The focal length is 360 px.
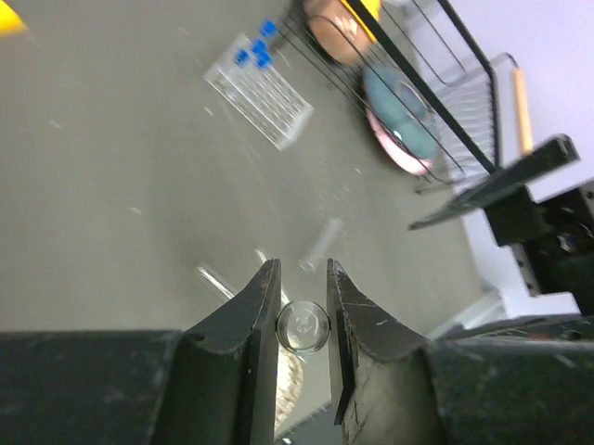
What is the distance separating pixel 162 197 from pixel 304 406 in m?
0.34

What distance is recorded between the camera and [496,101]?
2.379ft

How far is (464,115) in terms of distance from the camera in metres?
0.79

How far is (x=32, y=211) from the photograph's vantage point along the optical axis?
0.31 meters

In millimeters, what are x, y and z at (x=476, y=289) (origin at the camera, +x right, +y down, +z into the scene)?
(390, 149, 805)

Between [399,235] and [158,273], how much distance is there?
1.391ft

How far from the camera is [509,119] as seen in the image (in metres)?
0.78

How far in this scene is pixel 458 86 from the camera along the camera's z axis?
0.82 metres

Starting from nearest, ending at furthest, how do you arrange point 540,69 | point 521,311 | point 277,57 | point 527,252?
point 527,252 → point 277,57 → point 540,69 → point 521,311

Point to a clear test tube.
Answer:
[303,326]

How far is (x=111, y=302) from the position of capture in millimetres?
338

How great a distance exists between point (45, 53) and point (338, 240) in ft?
1.35

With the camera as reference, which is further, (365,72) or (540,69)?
(540,69)

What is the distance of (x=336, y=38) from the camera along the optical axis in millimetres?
579

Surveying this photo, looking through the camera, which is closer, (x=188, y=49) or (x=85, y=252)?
(x=85, y=252)

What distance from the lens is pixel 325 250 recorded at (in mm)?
530

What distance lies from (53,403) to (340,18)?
63.6cm

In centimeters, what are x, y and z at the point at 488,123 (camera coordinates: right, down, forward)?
(38.1, -20.2, 73.3)
